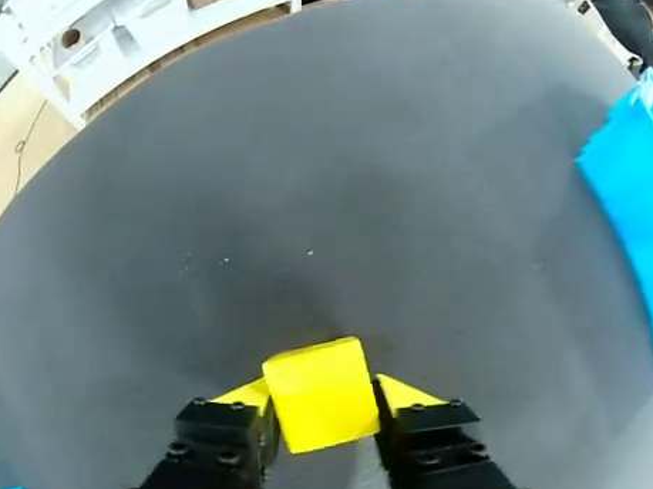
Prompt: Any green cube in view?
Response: no

Prompt: How much farther off is the point at [288, 58] than the point at [194, 222] (inches)? Number only.
Response: 1

Prompt: For this photo, is the small yellow cube or the point at [522, 334] closer to the camera?
Response: small yellow cube

